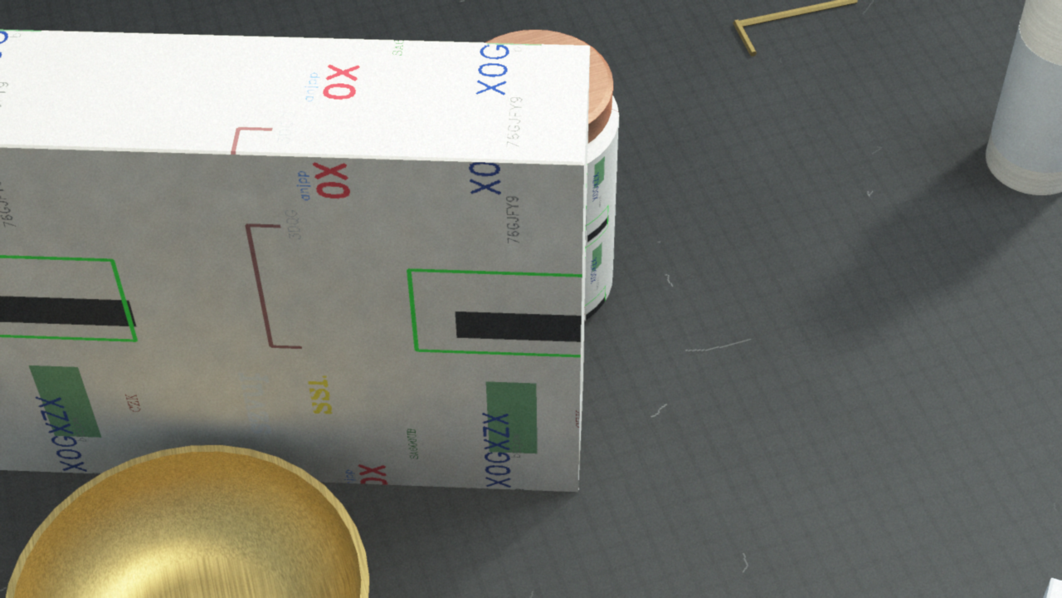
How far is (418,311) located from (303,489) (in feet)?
0.318

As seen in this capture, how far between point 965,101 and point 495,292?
0.338 meters

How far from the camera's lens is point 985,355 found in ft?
2.515

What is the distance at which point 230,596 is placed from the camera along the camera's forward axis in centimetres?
69.0

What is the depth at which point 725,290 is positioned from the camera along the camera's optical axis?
2.595 ft

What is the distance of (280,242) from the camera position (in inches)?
24.18

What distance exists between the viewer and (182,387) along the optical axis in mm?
682

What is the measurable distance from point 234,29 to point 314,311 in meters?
0.305

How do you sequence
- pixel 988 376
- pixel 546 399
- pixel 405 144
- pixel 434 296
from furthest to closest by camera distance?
pixel 988 376, pixel 546 399, pixel 434 296, pixel 405 144

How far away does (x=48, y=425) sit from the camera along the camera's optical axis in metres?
0.706

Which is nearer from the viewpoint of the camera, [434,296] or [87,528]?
[434,296]

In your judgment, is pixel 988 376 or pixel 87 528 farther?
pixel 988 376

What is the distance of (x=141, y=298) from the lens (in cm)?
64.2

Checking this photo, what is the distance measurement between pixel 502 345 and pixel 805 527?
153 millimetres

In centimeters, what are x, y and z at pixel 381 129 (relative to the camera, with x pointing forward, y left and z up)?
(58.7, 4.9, 5.6)

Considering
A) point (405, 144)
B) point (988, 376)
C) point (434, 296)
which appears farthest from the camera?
point (988, 376)

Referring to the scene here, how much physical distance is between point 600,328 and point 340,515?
0.161 meters

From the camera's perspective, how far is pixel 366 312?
2.103ft

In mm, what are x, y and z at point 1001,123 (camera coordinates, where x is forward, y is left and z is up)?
(813, -214, 80)

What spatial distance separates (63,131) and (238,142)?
0.058 m

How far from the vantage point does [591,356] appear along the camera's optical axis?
0.768m

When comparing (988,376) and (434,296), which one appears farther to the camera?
(988,376)

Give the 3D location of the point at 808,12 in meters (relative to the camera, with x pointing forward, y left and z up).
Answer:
(0.905, -0.140, 0.145)
